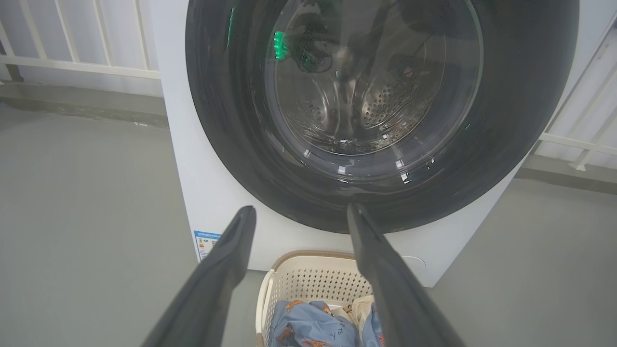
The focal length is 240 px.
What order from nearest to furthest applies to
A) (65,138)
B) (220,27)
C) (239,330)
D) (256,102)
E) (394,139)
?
(220,27) < (256,102) < (394,139) < (239,330) < (65,138)

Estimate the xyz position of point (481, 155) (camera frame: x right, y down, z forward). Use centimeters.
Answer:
(25.5, -4.5, 34.8)

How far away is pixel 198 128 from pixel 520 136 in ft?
1.563

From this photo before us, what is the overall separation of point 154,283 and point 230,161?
1.277ft

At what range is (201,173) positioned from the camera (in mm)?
429

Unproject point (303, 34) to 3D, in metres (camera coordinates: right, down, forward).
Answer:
(-0.009, -0.210, 0.327)

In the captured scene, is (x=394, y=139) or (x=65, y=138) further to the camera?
(x=65, y=138)

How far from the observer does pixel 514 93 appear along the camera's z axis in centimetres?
29.9

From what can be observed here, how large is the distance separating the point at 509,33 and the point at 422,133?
169mm

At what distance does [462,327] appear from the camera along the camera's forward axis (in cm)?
53.7

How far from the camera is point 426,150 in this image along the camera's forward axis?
0.395 meters

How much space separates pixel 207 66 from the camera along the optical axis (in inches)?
12.02

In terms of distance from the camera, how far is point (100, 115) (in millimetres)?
1202

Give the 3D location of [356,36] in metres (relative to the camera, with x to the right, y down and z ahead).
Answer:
(0.067, -0.211, 0.331)

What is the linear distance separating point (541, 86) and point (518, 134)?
2.54 inches

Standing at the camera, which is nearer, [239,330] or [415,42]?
[415,42]

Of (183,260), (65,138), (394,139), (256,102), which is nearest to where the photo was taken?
(256,102)

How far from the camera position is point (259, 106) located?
35.7 centimetres

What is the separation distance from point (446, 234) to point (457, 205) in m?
0.138

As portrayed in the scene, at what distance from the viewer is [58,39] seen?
1049 mm

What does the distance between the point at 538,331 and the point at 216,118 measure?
2.837 ft

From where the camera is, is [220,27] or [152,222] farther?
[152,222]

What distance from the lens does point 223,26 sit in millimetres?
283
